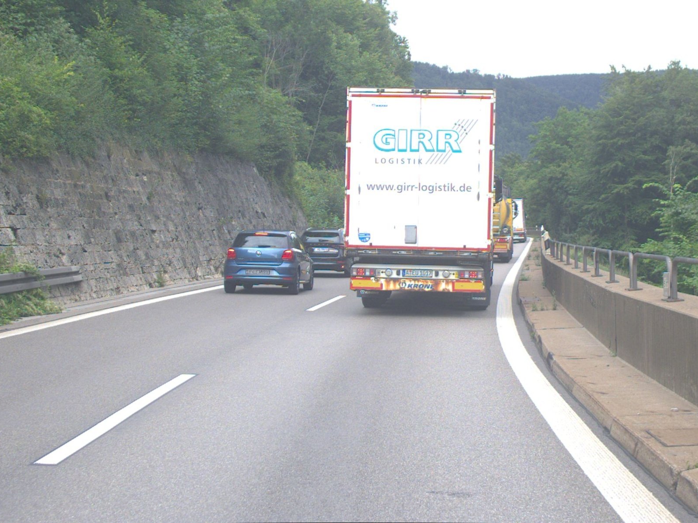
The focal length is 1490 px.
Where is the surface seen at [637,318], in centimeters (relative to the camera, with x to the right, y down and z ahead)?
(294, 57, 1521)

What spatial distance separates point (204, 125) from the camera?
4522 centimetres

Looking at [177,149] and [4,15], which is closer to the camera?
[4,15]

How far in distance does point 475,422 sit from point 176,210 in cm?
2752

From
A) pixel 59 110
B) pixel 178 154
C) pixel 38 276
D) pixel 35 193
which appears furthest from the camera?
pixel 178 154

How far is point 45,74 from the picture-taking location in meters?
29.4

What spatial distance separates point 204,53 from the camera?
44.8 metres

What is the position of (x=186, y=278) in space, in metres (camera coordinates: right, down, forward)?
(-4.08, 0.41, 37.47)

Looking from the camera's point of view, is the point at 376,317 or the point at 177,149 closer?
the point at 376,317

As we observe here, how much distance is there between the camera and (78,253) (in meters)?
29.4

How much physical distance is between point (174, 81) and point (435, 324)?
19480 millimetres

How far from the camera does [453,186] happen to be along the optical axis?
2486 centimetres

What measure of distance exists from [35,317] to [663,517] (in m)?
17.3

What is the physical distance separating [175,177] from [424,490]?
31.2 m

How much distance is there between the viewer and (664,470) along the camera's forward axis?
30.9 ft

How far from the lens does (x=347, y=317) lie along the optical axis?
26.1 meters

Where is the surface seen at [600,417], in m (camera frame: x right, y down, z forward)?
(2.12, 1.30, 12.55)

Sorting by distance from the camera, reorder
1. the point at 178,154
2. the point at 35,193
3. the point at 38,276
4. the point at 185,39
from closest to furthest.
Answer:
1. the point at 38,276
2. the point at 35,193
3. the point at 178,154
4. the point at 185,39

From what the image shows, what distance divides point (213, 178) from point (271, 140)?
7024 millimetres

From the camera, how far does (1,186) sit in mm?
26344

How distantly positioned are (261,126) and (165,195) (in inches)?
531

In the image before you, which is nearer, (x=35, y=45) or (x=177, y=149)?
(x=35, y=45)

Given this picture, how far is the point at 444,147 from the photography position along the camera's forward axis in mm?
24868
